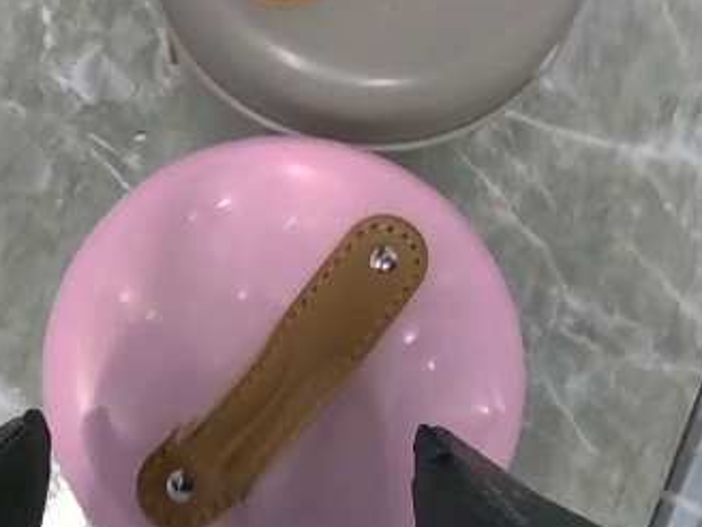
(1) Where along the depth axis is the spot at (322, 236), counting from the camera (cm)? Roughly is fine. Number only.
Solution: 18
(2) Give me the direct distance from the spot at (9, 181) to the spot at (611, 453). Use cm. Roughly is fine. Number only.
Solution: 27
(3) The spot at (182, 388) and the spot at (604, 322): which one is nearer to the camera?
Solution: spot at (182, 388)
(4) Please report the distance between the lens and the spot at (275, 202). Use cm. Roughly is fine. Number only.
Solution: 18
